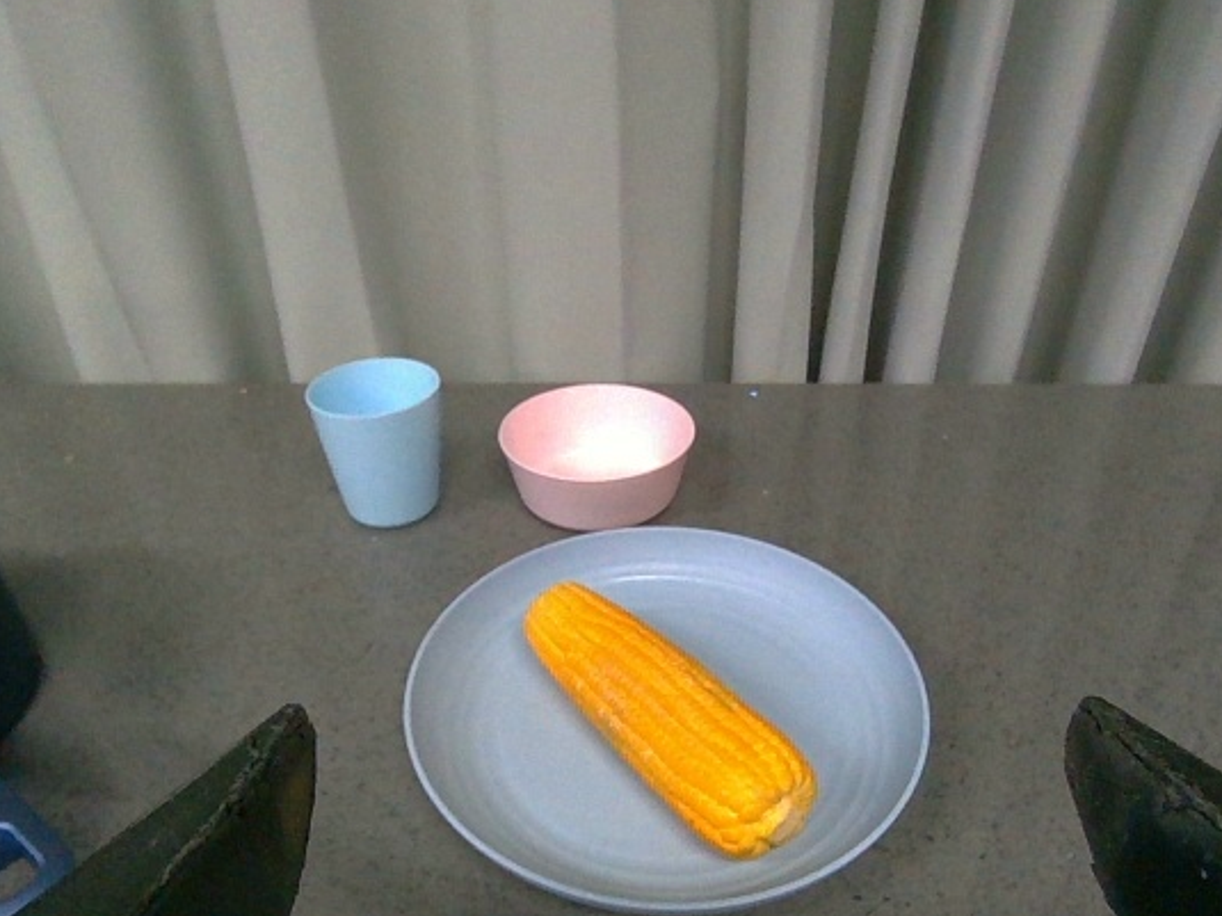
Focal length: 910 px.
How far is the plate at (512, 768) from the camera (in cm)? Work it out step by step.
Physical span ≈ 21.6 cm
Edges: (405, 720), (928, 720)
Apparent span = 928 − 405 = 523 px
Distance = focal length × physical span ÷ apparent span = 910 × 21.6 ÷ 523 = 37.6 cm
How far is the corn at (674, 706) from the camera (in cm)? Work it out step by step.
Physical span ≈ 4.8 cm
Edges: (623, 758), (709, 672)
Apparent span = √((709 − 623)² + (758 − 672)²) = 122 px
Distance = focal length × physical span ÷ apparent span = 910 × 4.8 ÷ 122 = 35.8 cm
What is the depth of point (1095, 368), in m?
0.697
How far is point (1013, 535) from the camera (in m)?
0.534
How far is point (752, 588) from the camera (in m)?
0.466
